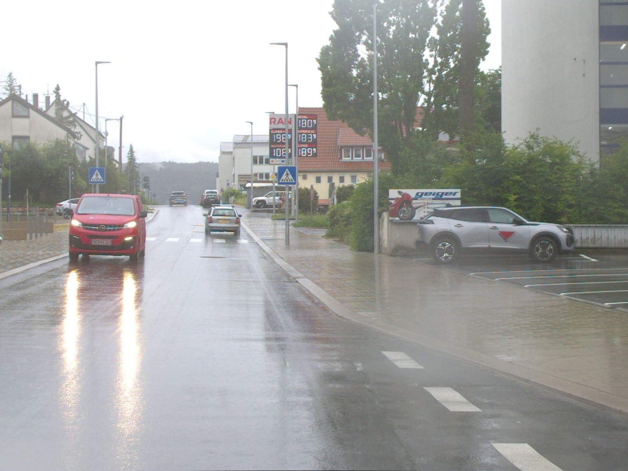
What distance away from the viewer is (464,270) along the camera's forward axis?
3568 centimetres

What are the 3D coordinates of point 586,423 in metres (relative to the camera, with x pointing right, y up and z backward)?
(2.01, -1.38, -9.93)

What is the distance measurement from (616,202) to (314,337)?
15707mm

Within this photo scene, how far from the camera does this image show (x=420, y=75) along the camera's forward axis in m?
53.9

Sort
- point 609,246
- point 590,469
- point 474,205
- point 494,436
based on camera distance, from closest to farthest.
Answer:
point 590,469 < point 494,436 < point 474,205 < point 609,246

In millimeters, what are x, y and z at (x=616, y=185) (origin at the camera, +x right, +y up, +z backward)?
(9167, 1517, -40867)

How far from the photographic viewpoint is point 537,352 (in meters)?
14.6

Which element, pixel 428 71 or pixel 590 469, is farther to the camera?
pixel 428 71

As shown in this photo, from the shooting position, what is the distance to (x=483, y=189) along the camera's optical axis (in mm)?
41515

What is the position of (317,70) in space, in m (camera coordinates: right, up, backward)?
(0.13, 6.43, -52.71)

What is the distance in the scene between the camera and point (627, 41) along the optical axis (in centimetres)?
4914

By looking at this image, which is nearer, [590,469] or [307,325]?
[590,469]

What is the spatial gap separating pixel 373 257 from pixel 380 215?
1569 mm

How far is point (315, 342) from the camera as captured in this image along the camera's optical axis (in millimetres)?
52999

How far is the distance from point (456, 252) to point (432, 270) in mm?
5808

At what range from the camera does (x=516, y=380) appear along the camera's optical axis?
12733mm

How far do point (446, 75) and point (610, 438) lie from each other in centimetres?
4713

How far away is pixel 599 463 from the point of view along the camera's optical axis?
8.33m

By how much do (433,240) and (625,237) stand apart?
791 centimetres

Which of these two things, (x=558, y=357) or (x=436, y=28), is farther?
(x=436, y=28)

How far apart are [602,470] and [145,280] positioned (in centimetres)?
2919

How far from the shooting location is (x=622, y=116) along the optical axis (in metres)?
49.2

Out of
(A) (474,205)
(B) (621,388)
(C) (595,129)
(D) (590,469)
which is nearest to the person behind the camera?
(D) (590,469)
